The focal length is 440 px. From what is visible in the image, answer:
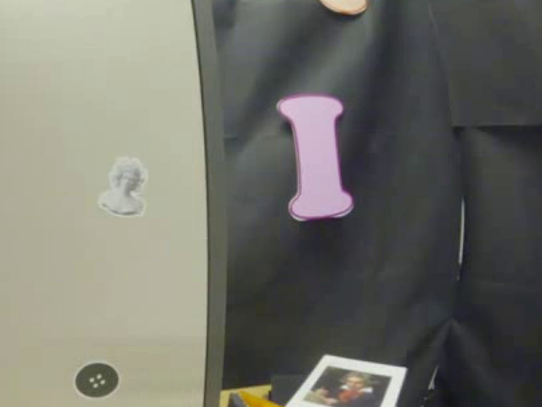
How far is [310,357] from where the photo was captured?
3.101ft

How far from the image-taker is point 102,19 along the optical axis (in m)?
0.267

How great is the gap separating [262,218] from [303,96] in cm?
30.4

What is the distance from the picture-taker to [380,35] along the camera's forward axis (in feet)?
3.056

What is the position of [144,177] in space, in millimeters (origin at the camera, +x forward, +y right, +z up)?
(286, -86, 20)

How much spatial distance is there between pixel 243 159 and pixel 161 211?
0.580m

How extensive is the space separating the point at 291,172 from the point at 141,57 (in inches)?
24.84

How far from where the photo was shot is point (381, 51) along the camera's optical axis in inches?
36.94

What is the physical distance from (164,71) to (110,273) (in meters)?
0.167

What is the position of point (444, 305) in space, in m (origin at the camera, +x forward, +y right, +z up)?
(0.967, 0.442, -0.254)

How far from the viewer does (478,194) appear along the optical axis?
87.5 cm

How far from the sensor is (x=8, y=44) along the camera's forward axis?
24.0 centimetres

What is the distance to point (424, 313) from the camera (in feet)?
3.264

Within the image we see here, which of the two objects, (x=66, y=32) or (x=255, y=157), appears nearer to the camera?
(x=66, y=32)

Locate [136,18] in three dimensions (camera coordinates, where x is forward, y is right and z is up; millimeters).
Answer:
(277, -85, 155)

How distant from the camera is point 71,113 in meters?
0.262

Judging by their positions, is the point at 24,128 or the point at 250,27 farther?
the point at 250,27

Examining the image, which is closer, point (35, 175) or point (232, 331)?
point (35, 175)

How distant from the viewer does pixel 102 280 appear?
278 mm

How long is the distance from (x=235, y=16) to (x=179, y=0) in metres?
0.612

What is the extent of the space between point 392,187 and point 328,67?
1.058ft
